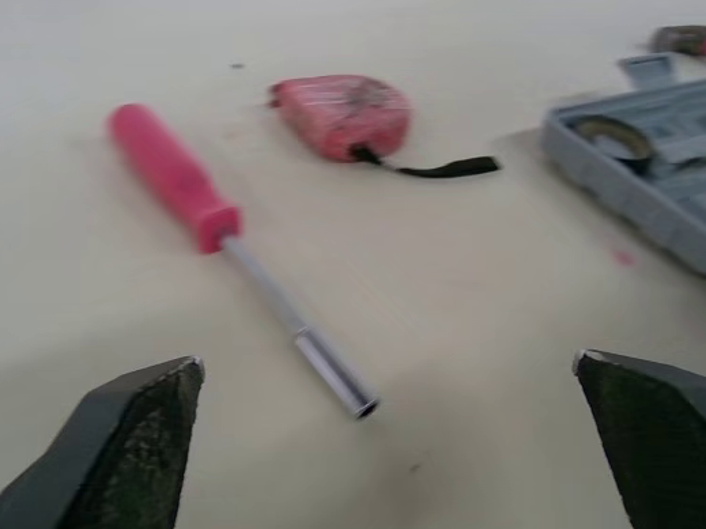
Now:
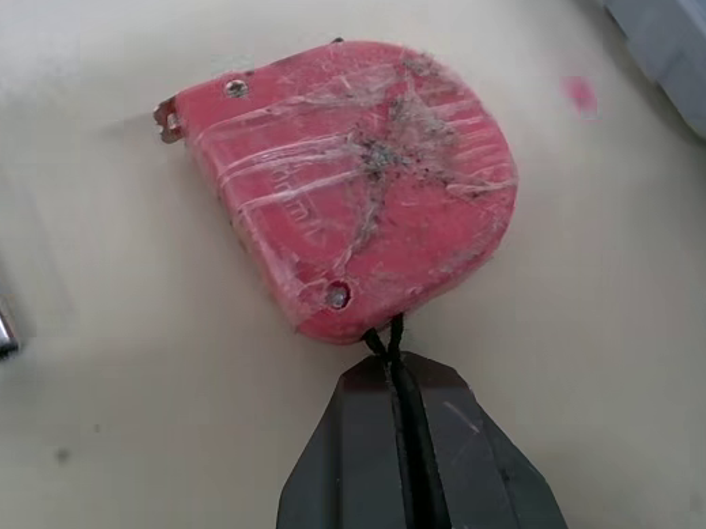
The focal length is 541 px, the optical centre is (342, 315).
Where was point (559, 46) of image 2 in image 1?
[603, 234]
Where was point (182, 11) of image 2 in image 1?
[387, 230]
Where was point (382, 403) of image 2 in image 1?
on the gripper
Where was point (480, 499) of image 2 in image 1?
on the gripper
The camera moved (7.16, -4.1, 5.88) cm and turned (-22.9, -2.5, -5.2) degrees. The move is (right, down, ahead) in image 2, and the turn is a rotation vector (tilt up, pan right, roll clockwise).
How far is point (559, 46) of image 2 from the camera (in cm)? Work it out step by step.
In image 1: (603, 234)
Lens distortion: small
Corrected for the turn = (603, 234) rotated by (22.9, 2.5, 5.2) degrees = (693, 11)
Parallax in x = 693 − 559 = 134 px
Pixels from centre = 693 − 342 = 351 px
Depth = (focal length × move right − pixels from centre × move ahead) / parallax = (541 × 7.16 − 351 × 5.88) / 134 = (3873.56 − 2063.88) / 134 = 1809.68 / 134 = 13.5 cm
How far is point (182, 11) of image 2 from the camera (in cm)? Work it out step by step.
In image 1: (387, 230)
Lens distortion: small
Corrected for the turn = (387, 230) rotated by (22.9, 2.5, 5.2) degrees = (440, -15)
Parallax in x = 440 − 182 = 258 px
Pixels from centre = 440 − 342 = 98 px
Depth = (focal length × move right − pixels from centre × move ahead) / parallax = (541 × 7.16 − 98 × 5.88) / 258 = (3873.56 − 576.24) / 258 = 3297.32 / 258 = 12.8 cm
